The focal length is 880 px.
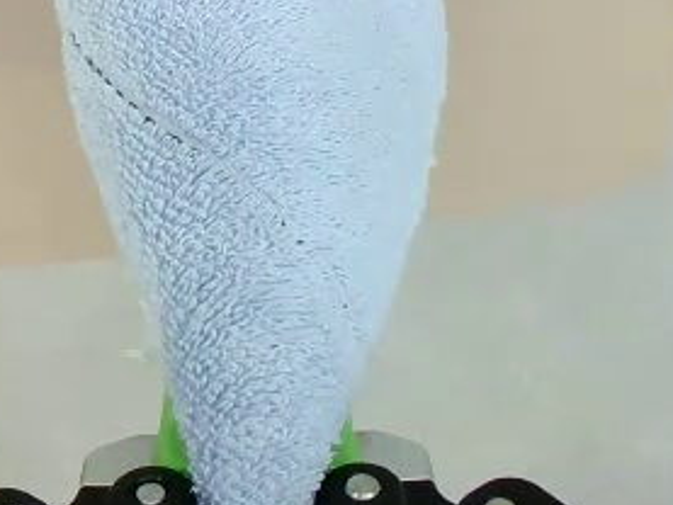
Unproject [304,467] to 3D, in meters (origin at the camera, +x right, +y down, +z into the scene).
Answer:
(-0.004, 0.029, 0.116)

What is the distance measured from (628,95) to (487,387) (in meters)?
1.592

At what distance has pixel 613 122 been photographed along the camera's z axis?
24.28 inches

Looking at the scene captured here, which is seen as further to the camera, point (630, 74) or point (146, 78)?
point (630, 74)

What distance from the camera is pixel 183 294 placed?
11.5 centimetres

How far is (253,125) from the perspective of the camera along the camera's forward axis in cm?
11.2

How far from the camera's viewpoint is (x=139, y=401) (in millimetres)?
2014

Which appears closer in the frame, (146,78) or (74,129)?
(146,78)

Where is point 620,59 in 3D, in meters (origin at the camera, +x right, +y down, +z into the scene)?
(0.201, -0.130, 0.585)

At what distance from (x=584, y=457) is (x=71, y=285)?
1.492 m

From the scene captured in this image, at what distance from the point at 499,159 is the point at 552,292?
4.544 ft

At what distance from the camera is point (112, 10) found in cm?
11.0

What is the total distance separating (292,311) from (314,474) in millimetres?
23

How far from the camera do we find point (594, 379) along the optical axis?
2174 mm

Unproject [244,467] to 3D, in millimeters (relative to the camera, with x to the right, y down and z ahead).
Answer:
(-12, 29, 114)

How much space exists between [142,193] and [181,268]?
0.037 ft

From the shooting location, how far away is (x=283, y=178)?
4.52 inches

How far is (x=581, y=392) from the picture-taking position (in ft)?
7.203

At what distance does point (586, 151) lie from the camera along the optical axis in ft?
2.069

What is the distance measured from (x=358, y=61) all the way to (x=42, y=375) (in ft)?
6.395
